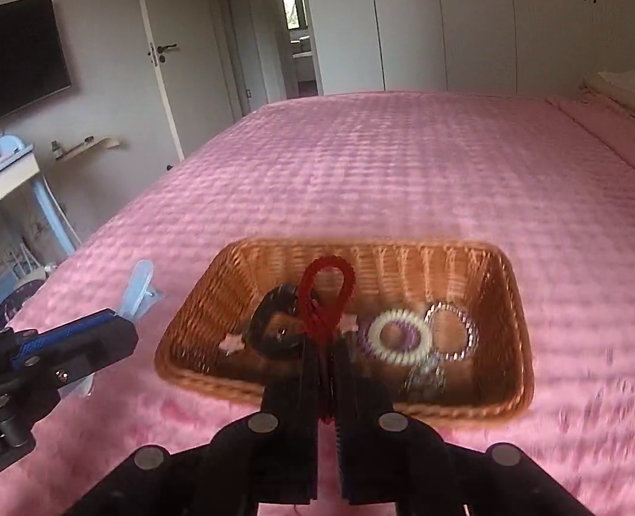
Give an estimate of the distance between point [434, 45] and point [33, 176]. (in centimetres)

Roughly 193.7 centimeters in a straight line.

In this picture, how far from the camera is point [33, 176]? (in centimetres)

About 92.0 centimeters from the camera.

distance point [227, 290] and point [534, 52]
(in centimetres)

About 205.3 centimeters, straight-line.

